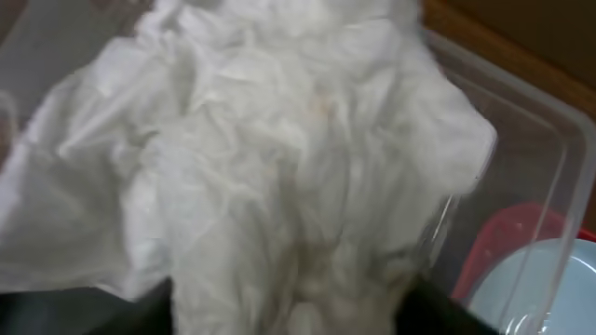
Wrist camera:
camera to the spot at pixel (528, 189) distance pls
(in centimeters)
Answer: 27.2
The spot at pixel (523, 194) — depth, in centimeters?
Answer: 27.1
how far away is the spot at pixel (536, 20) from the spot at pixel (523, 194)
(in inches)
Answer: 6.1
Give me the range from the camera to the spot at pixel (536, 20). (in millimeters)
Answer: 262
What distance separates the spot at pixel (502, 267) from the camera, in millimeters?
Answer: 263
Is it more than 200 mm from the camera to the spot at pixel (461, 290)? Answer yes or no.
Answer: yes
